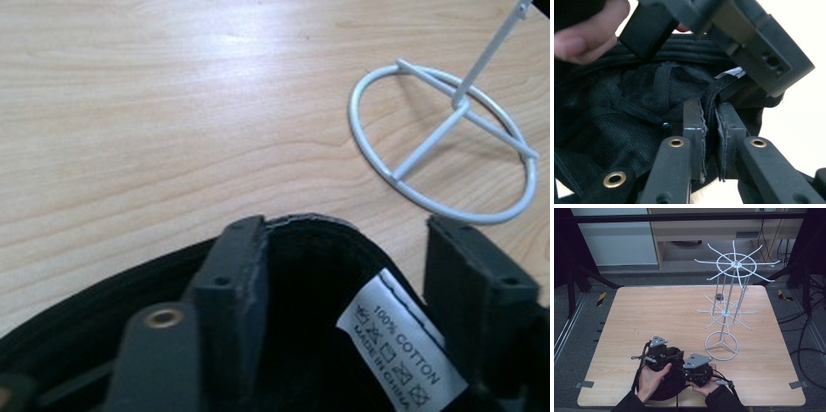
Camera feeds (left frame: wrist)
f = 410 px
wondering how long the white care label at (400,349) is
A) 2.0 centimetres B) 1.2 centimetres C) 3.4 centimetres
C)

